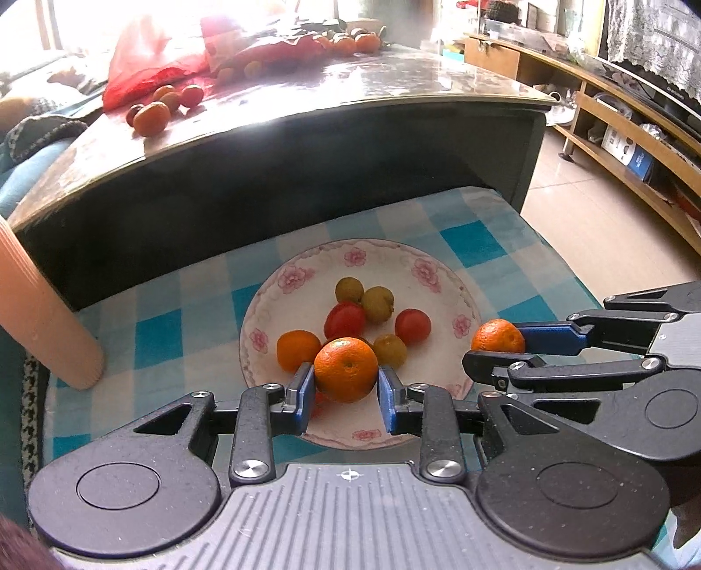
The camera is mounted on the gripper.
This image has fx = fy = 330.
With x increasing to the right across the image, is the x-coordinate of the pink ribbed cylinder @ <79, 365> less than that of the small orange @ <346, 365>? yes
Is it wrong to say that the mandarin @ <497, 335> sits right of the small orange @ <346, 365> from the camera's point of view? no
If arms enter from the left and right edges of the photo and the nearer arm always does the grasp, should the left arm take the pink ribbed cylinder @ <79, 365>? yes
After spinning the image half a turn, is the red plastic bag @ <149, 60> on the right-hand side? yes
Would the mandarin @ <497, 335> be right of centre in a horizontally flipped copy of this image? no
